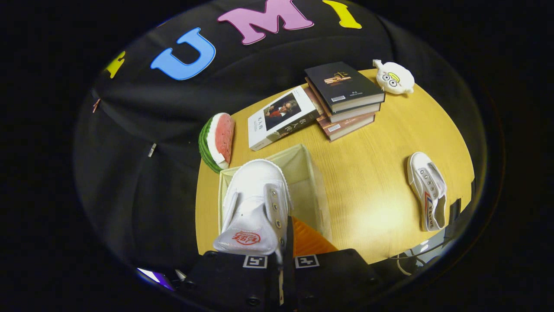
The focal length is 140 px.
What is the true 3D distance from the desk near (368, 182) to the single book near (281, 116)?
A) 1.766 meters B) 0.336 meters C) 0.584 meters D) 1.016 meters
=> B) 0.336 meters
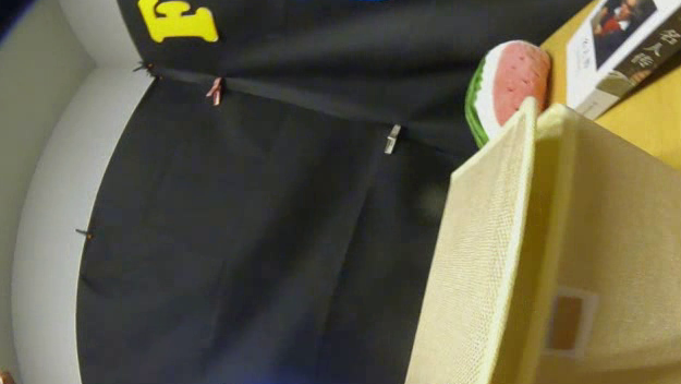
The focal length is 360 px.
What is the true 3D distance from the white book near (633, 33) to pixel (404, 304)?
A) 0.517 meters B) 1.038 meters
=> B) 1.038 meters
